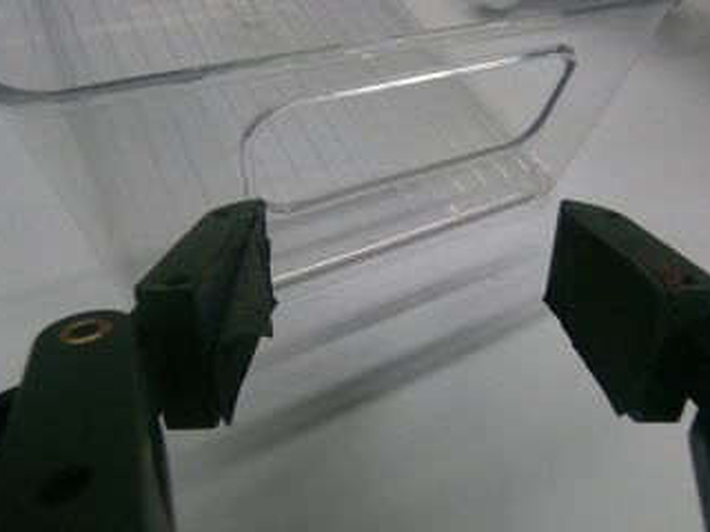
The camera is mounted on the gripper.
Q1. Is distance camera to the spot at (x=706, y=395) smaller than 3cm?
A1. No

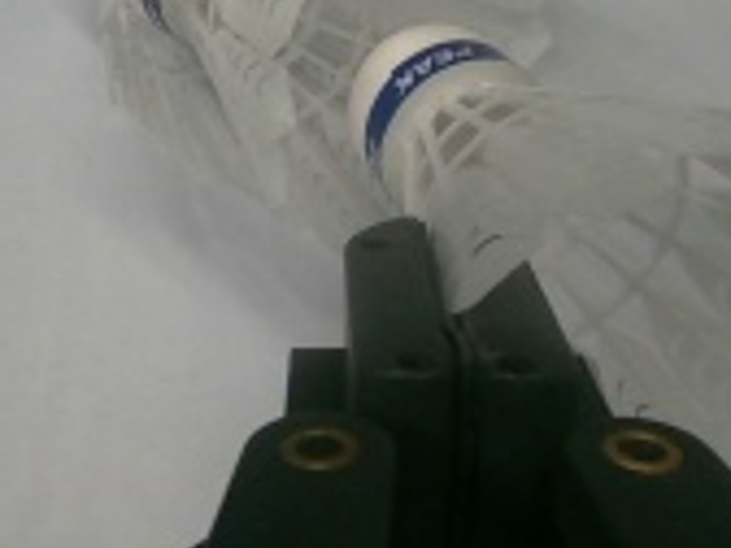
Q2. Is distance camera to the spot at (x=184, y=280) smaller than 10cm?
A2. No

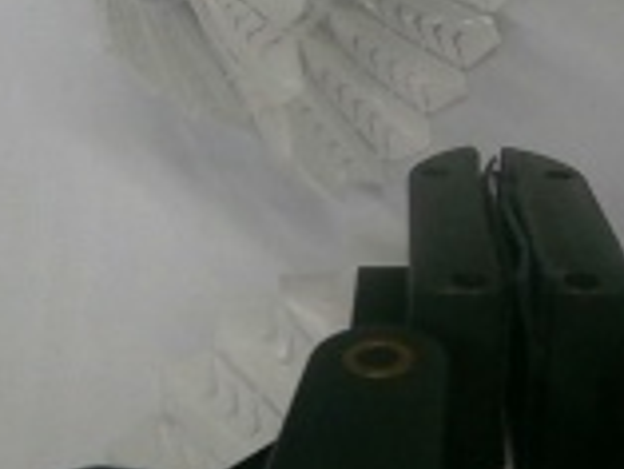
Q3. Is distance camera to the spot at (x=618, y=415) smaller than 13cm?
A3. Yes

